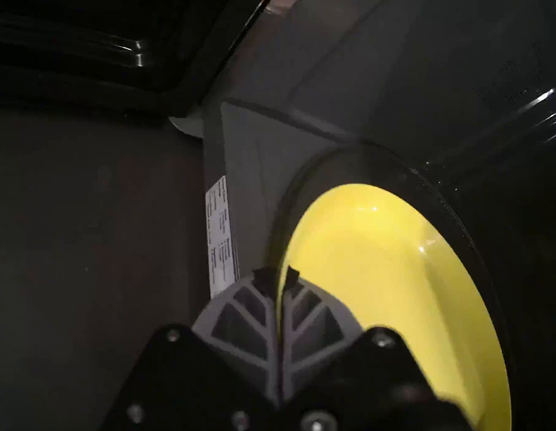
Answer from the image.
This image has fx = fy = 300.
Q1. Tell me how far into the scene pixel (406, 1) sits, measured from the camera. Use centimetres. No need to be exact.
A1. Approximately 15 cm.

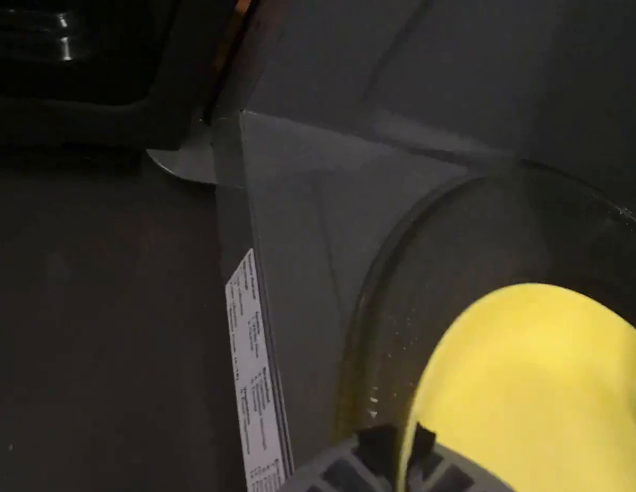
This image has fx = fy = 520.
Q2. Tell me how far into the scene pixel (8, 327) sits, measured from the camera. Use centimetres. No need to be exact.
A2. Approximately 16 cm.

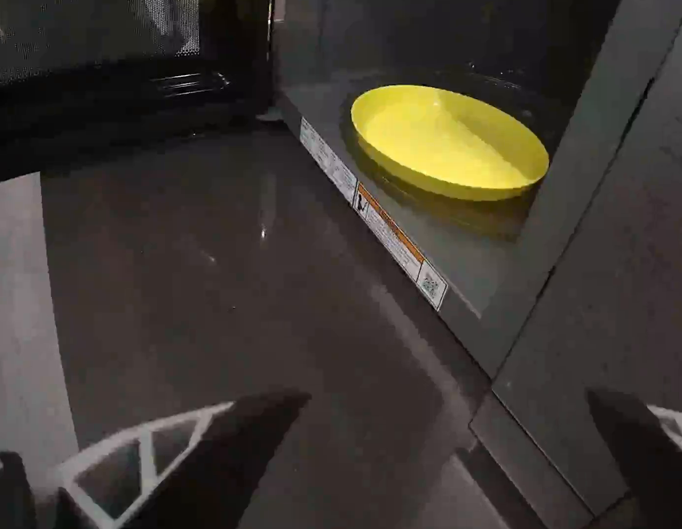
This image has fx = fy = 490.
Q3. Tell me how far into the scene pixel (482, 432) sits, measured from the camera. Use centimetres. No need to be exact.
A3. Approximately 27 cm.

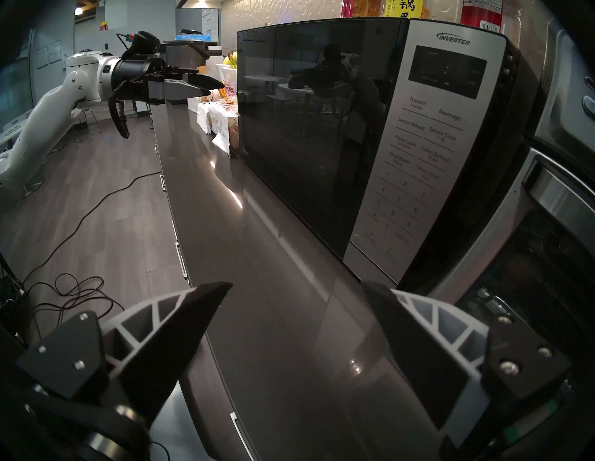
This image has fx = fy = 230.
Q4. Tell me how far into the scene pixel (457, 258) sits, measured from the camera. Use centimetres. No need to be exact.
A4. Approximately 19 cm.

